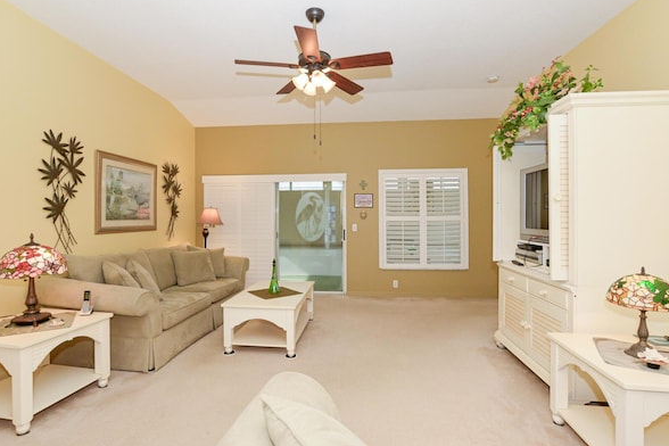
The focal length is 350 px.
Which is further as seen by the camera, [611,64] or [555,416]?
[611,64]

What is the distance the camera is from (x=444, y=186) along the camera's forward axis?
5.45m

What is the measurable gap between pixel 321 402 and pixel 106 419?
5.99 ft

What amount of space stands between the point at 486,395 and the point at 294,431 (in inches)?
88.7

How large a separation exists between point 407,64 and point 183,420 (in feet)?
12.5

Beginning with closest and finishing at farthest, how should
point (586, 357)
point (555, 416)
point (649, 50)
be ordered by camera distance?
point (586, 357) < point (555, 416) < point (649, 50)

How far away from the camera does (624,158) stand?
87.7 inches

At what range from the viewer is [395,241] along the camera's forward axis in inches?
218

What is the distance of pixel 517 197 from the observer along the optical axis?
344 centimetres

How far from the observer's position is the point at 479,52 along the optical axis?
353 cm

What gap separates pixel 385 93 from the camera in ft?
15.8

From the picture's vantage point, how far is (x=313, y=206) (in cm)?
571

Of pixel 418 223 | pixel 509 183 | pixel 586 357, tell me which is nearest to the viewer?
pixel 586 357

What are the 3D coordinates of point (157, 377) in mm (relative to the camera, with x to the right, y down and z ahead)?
(-1383, 1200, 2706)

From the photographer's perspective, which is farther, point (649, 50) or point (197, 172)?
point (197, 172)

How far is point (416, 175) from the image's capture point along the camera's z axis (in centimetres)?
548

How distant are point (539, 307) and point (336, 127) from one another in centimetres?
390

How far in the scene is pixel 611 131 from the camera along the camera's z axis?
7.31 feet

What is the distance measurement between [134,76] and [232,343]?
3.24 meters

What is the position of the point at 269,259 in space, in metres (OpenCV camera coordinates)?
(-1.07, 0.60, 5.68)

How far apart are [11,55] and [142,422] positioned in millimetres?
2909

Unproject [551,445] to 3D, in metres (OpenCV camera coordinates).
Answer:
(1.19, 1.22, 1.99)

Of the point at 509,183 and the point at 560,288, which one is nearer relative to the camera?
the point at 560,288
